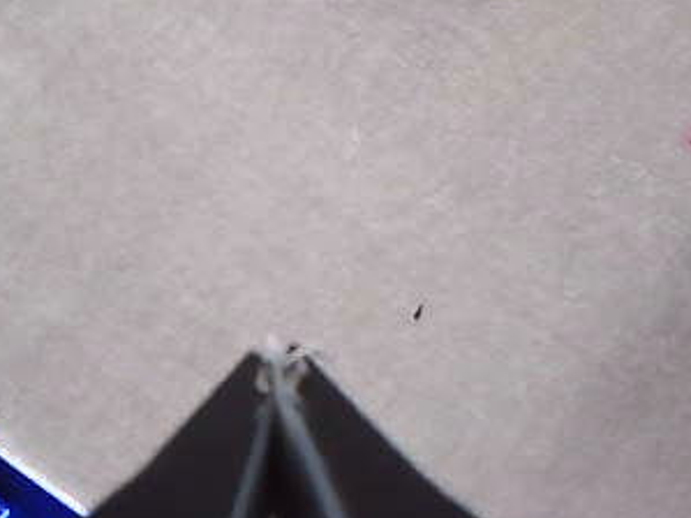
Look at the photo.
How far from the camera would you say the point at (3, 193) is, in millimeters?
391
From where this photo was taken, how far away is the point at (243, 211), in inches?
15.8
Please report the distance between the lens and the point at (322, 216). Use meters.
0.404
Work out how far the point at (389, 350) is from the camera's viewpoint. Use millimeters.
398
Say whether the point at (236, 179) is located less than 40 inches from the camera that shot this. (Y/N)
Y.
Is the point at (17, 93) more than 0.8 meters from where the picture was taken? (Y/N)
N.
